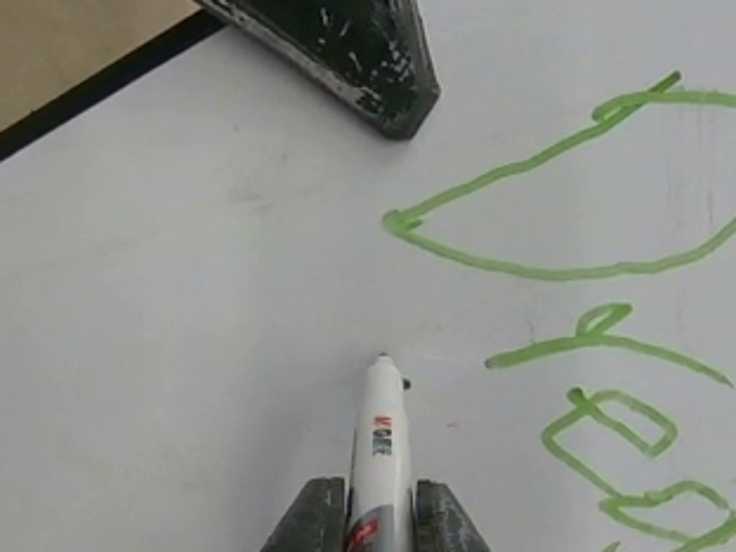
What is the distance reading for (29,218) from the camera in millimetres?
215

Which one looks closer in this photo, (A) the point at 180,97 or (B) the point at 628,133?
(B) the point at 628,133

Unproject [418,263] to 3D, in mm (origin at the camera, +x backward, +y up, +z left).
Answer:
(-188, 2, -10)

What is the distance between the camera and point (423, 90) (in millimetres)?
179

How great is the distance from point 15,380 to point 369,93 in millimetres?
110

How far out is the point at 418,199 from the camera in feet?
0.614

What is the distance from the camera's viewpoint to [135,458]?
0.693ft

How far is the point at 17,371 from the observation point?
0.220 m

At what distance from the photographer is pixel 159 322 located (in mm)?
206

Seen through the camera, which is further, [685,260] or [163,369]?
[163,369]

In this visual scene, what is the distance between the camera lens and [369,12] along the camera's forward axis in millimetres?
176

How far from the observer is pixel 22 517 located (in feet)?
0.733

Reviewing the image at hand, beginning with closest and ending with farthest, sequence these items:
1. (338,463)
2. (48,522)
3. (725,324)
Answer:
1. (725,324)
2. (338,463)
3. (48,522)

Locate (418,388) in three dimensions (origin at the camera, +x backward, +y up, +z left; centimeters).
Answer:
(-18.9, -2.3, -1.0)

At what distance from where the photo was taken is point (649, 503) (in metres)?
0.178

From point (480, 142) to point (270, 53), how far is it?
0.152ft

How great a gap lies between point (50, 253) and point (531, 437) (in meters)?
0.115

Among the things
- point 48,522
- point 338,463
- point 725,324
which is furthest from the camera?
point 48,522

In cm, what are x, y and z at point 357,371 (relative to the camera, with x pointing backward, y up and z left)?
(-19.2, -2.0, 0.2)

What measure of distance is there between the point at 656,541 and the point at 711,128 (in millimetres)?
80

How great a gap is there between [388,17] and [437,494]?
90mm

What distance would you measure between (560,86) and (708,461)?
77mm
